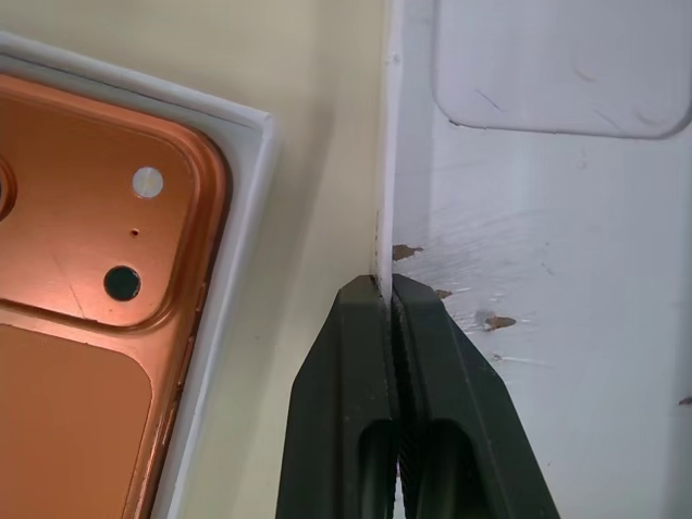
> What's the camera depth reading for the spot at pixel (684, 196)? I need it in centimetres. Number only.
10.8
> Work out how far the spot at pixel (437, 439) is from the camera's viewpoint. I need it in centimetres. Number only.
6.1
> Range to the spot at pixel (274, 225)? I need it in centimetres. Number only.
9.8
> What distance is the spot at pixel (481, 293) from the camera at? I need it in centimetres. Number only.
10.5
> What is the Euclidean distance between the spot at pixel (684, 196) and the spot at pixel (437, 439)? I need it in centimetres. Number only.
9.6
